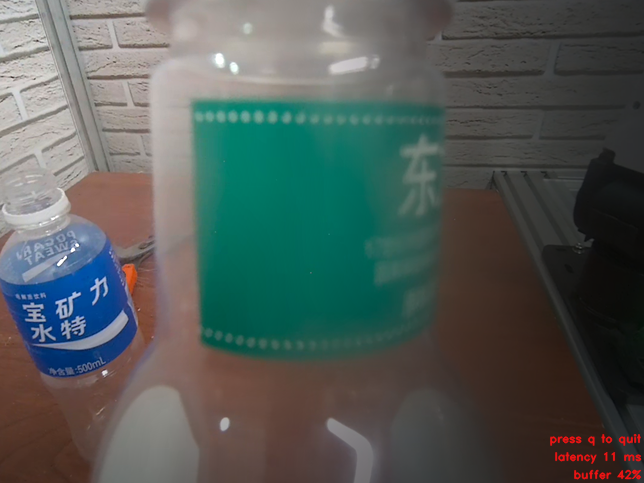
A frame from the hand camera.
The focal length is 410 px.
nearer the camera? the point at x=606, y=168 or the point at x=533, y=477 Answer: The point at x=533, y=477
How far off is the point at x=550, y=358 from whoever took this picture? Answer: ~37.9 cm
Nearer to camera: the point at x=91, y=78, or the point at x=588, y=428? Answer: The point at x=588, y=428
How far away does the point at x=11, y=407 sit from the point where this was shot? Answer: ~34.1 cm
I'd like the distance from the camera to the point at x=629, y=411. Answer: ~33.9 cm
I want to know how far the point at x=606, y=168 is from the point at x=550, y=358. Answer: ~15.9 cm
